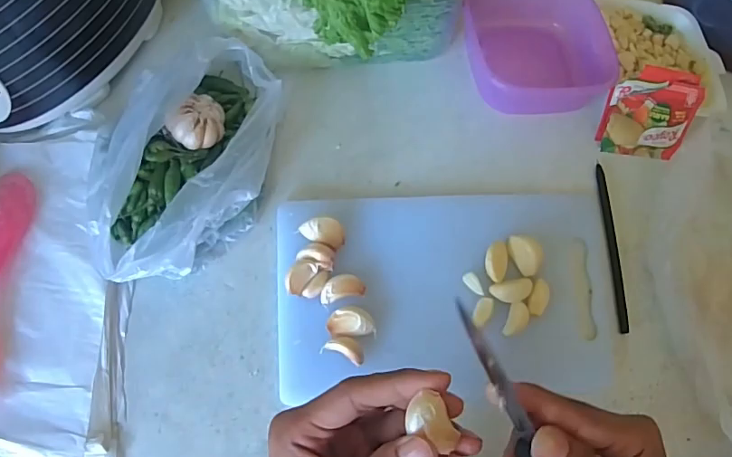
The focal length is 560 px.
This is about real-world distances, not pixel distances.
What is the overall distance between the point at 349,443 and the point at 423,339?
0.118 metres

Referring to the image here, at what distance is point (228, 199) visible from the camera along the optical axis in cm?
36.3

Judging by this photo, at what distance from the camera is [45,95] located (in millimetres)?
392

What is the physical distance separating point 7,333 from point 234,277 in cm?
20.1

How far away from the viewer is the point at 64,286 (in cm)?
38.9

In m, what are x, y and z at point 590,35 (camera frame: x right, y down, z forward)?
(0.186, -0.166, 0.423)

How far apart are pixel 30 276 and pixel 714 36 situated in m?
0.658

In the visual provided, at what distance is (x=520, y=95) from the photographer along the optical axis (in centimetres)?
44.1

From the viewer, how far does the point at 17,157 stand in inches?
16.39

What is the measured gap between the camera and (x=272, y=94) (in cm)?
40.9

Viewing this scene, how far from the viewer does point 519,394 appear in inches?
8.63

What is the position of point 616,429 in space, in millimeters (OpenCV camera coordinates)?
(114, 90, 222)

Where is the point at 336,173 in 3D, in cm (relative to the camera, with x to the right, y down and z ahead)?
(-2.3, -4.1, 42.2)

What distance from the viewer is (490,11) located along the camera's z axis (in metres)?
0.450

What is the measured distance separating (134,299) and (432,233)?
229mm

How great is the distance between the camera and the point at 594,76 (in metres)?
0.431
